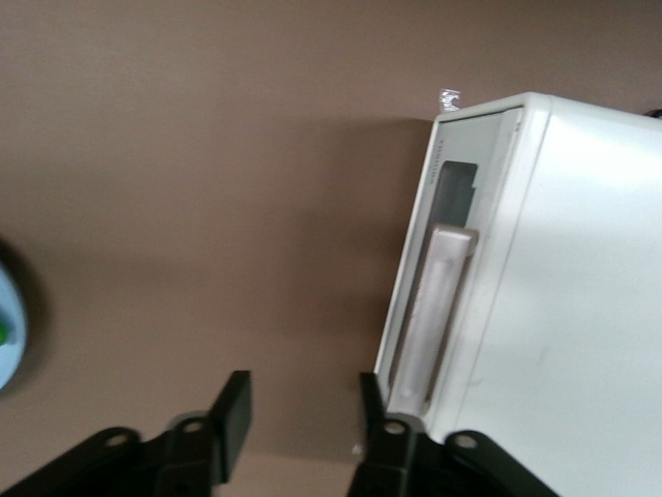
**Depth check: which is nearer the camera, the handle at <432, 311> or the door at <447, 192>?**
the handle

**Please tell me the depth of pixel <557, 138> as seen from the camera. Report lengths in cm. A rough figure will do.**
21 centimeters

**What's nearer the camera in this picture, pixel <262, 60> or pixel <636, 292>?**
pixel <636, 292>

